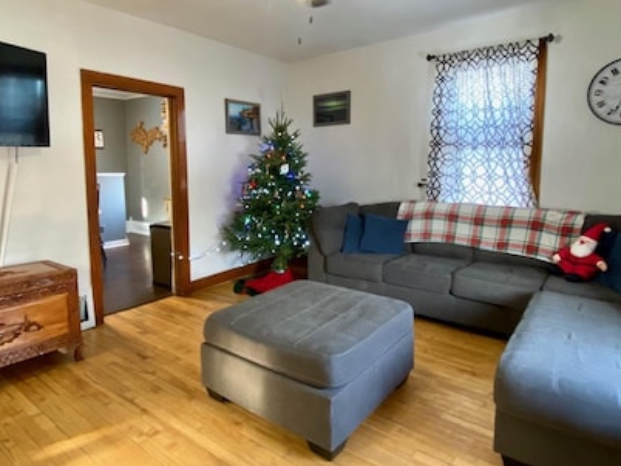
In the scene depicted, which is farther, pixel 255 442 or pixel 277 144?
pixel 277 144

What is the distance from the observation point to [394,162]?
413 cm

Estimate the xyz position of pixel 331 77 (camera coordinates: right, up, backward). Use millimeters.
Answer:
(245, 1836, -4449)

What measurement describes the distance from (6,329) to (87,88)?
5.98ft

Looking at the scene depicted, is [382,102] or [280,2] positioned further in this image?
[382,102]

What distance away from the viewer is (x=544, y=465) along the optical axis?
62.9 inches

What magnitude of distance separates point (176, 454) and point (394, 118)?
347 cm

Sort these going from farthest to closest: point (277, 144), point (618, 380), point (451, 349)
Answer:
point (277, 144)
point (451, 349)
point (618, 380)

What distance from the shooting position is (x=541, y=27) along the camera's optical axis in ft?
10.3

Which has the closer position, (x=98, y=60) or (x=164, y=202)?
(x=98, y=60)

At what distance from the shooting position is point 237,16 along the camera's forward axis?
10.5 feet

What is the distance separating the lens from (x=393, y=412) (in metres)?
2.10

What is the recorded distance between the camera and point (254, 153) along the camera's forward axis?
4540mm

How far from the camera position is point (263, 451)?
1.84 m

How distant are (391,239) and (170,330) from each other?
2030 mm

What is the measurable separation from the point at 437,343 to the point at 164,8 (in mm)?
3365

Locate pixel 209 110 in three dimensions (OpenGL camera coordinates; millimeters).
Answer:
(-1048, 1292, -3981)

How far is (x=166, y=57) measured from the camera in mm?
3522

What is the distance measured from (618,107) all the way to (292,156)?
9.24ft

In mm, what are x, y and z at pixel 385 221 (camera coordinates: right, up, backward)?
(708, 128, -3671)

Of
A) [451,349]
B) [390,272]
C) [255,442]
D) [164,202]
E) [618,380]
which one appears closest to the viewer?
[618,380]

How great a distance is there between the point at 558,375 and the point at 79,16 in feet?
12.4

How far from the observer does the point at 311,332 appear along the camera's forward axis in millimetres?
1890
